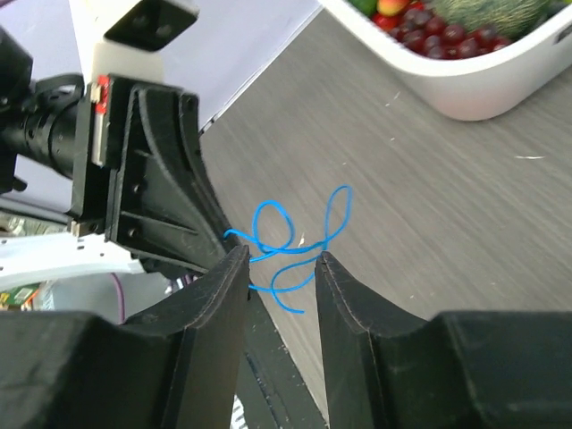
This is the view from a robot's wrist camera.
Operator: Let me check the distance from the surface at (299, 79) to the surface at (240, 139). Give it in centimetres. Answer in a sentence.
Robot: As the crow flies, the surface at (299, 79) to the surface at (240, 139) is 14.5 cm.
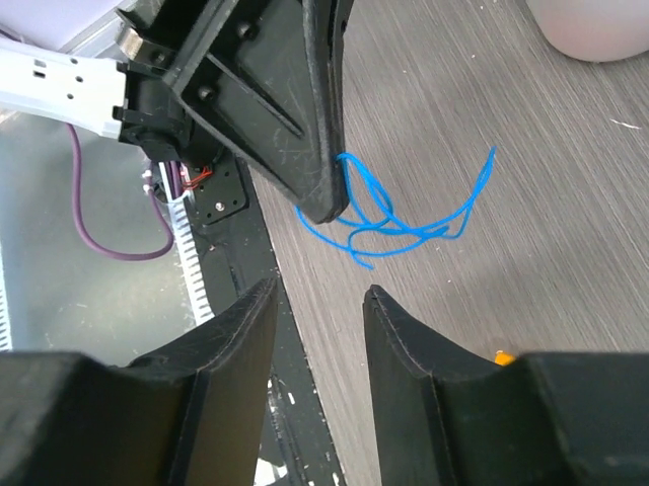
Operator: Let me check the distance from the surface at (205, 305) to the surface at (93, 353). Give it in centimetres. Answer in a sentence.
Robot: As the crow flies, the surface at (205, 305) to the surface at (93, 353) is 19.5 cm.
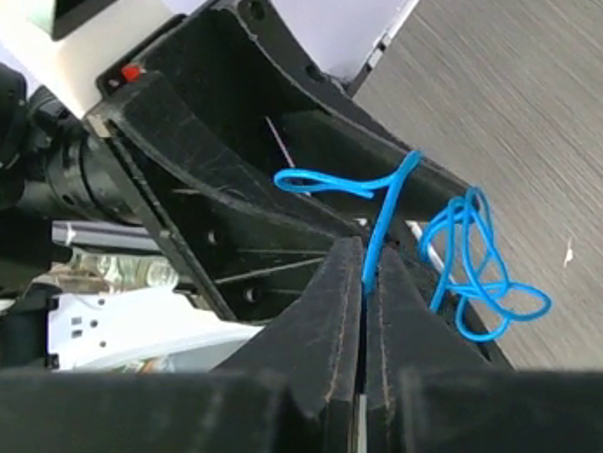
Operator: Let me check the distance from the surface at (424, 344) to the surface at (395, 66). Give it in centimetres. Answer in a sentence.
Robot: As the crow flies, the surface at (424, 344) to the surface at (395, 66) is 64.5 cm.
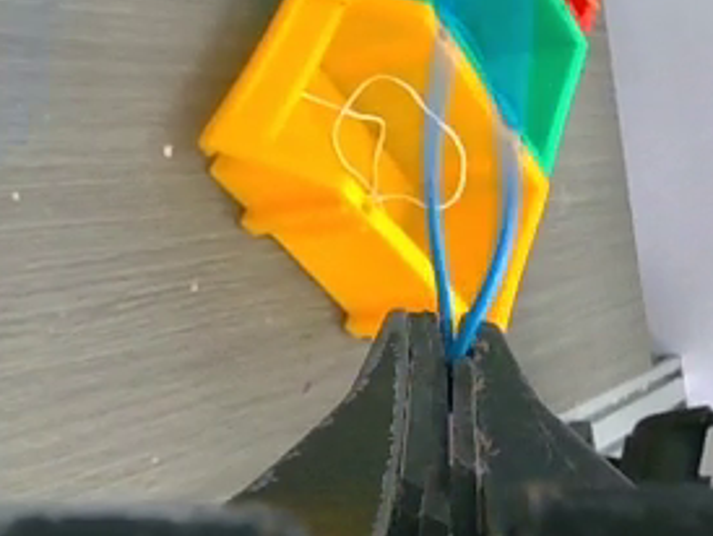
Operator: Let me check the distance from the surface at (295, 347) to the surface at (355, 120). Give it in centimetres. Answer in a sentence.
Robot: As the crow flies, the surface at (295, 347) to the surface at (355, 120) is 13.1 cm.
